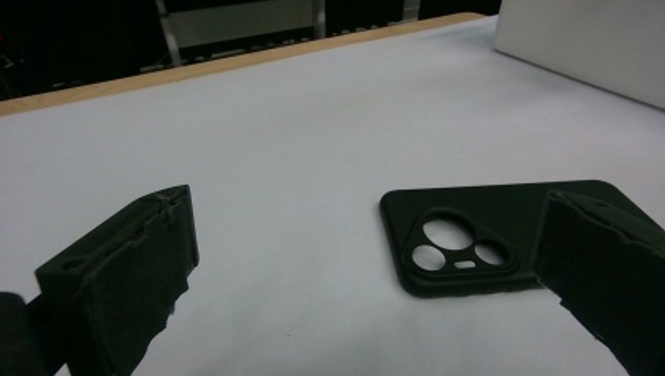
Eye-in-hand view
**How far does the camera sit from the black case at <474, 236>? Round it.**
0.20m

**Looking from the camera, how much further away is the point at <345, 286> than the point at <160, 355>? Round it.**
0.03m

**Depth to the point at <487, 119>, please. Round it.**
0.32m

